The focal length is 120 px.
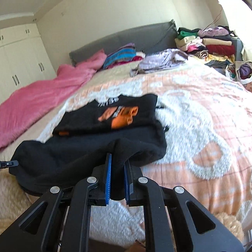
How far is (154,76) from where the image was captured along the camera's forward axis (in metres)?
0.656

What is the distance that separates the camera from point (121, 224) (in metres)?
0.139

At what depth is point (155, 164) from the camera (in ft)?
0.681

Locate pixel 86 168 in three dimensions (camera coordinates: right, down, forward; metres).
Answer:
(-0.048, 0.054, 0.136)

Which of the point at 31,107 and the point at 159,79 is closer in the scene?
the point at 159,79

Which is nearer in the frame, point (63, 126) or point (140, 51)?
point (63, 126)

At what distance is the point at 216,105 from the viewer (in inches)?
10.71

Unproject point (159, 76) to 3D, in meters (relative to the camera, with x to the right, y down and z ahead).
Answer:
(0.195, -0.278, 0.614)

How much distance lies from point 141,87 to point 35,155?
1.703 ft

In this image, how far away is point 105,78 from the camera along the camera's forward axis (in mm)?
1046

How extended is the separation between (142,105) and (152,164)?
200 mm

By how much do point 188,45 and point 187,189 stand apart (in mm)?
1764

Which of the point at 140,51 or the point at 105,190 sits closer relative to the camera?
the point at 105,190

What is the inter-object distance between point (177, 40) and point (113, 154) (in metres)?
2.143

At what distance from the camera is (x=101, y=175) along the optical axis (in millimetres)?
83

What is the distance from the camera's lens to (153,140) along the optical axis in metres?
0.238

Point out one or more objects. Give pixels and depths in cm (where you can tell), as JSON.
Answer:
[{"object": "pink duvet", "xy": [40, 101], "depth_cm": 73.0}, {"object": "bed", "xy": [214, 120], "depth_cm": 23.1}, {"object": "black garment", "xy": [87, 155]}, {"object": "grey headboard", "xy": [117, 43], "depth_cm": 176.8}]

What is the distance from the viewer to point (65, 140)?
33.2cm
